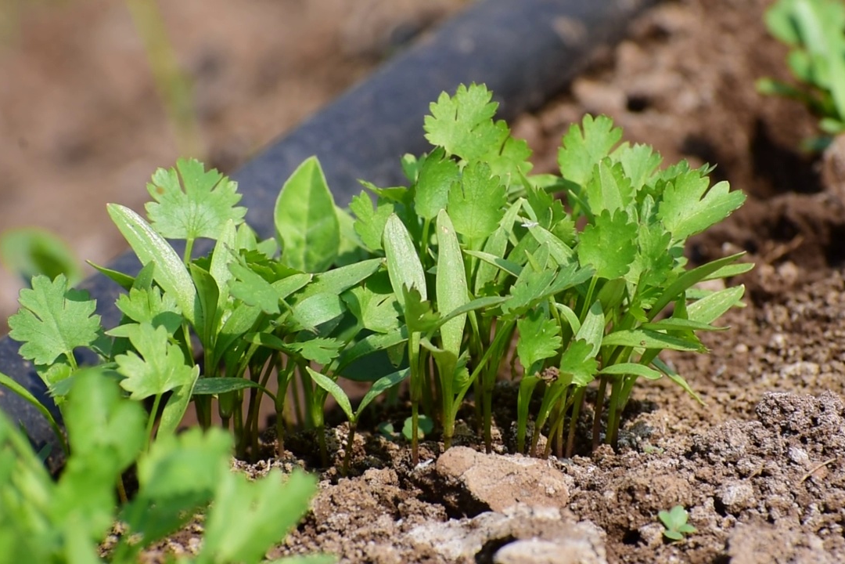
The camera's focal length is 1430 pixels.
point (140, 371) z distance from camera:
22 centimetres
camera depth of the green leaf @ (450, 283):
24 centimetres
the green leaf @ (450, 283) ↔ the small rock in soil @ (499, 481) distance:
3 centimetres
